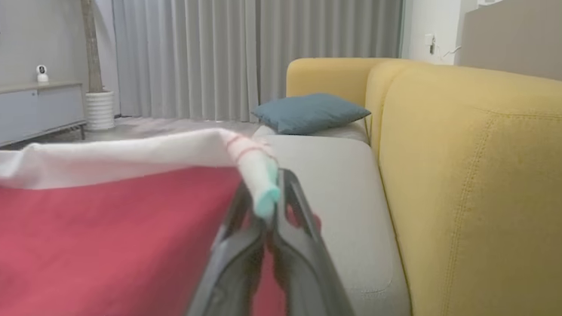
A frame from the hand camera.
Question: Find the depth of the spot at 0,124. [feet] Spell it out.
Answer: Eight feet

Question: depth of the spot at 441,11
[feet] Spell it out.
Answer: Seven feet

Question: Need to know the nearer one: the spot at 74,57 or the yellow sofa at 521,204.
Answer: The yellow sofa at 521,204

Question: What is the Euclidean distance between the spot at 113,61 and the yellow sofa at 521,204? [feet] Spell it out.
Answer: Fourteen feet

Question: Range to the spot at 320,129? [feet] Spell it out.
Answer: Six feet

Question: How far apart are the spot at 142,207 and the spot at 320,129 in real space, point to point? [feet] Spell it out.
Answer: Five feet

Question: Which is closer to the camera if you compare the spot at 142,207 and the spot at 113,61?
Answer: The spot at 142,207

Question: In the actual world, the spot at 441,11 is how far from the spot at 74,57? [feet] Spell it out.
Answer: Ten feet

